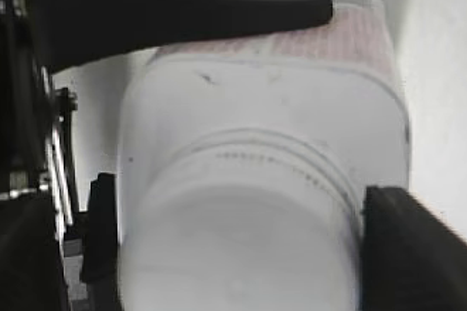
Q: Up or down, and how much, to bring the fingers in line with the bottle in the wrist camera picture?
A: Roughly 1.8 centimetres up.
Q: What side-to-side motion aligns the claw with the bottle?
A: My estimate is 0.8 centimetres to the right.
